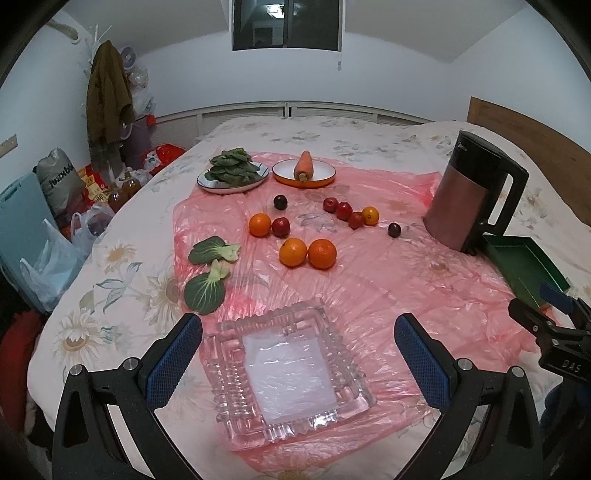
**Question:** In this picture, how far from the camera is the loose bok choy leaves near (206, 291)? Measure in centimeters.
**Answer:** 28.8

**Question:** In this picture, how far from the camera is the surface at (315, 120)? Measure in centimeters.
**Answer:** 126.4

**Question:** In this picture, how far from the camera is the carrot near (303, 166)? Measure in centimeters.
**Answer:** 53.7

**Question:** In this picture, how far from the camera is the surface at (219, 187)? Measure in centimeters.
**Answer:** 48.9

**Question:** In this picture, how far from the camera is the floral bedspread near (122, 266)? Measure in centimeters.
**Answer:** 31.7

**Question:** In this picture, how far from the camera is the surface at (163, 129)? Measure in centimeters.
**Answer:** 169.3

